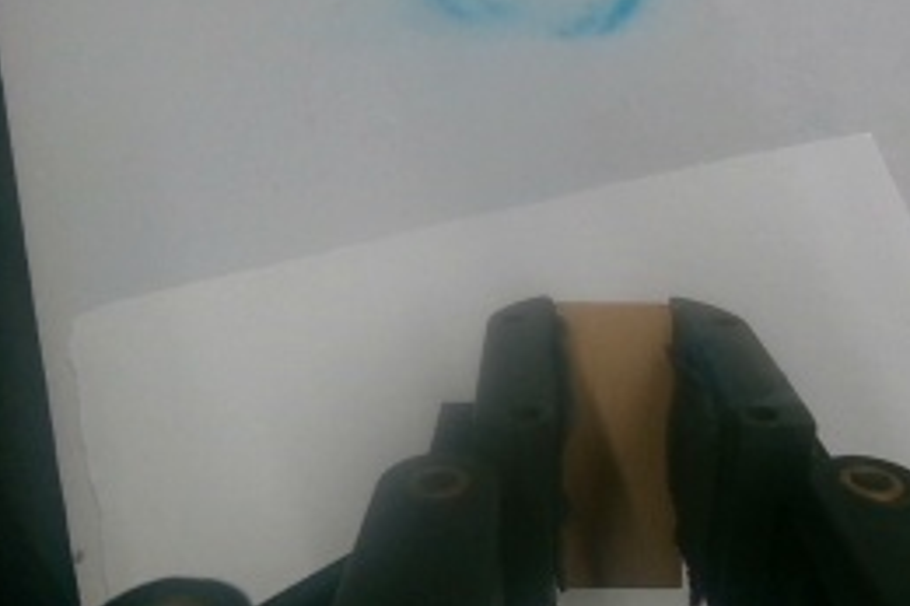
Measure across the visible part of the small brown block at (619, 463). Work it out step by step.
Actual span: about 3.6 cm
Opposite edges: (617, 305), (621, 585)
Span in pixels = sqrt((621 - 617)^2 + (585 - 305)^2) = 280 px
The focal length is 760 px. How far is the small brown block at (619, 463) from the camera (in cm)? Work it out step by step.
Distance = focal length * actual span / span in pixels = 760 * 3.6 / 280 = 9.8 cm
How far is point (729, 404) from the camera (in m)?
0.08
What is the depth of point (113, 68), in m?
0.14
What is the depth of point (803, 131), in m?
0.15
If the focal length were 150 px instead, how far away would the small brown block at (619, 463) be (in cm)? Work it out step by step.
Distance = focal length * actual span / span in pixels = 150 * 3.6 / 280 = 1.9 cm
